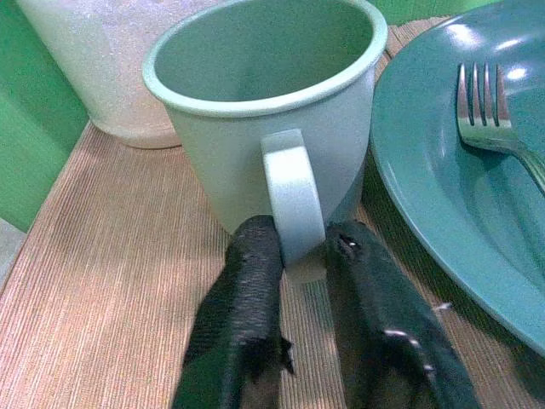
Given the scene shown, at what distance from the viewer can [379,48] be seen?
104 mm

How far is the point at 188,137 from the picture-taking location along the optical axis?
111 millimetres

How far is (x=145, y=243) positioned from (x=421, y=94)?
0.156 m

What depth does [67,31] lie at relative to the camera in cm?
14.9

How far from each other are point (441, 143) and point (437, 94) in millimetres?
31

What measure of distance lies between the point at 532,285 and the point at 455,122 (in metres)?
0.090

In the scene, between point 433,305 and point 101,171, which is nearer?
point 433,305

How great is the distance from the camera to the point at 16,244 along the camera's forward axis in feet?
0.548

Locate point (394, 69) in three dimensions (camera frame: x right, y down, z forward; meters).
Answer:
(0.062, -0.070, 0.178)

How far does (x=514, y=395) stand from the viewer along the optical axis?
0.109 meters

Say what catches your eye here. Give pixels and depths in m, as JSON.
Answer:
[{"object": "cup", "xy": [263, 128], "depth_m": 0.097}]

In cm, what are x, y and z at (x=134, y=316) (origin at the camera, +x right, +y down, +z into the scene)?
(-6.2, 4.9, 15.2)

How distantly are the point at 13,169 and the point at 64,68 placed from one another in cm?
5.6

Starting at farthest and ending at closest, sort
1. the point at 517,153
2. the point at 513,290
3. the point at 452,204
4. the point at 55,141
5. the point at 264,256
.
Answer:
the point at 55,141 > the point at 517,153 > the point at 452,204 > the point at 513,290 > the point at 264,256

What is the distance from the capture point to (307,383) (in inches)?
4.95

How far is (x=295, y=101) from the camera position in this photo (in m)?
0.092

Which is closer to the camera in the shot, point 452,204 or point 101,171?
point 452,204

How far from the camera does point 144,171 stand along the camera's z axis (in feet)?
0.667
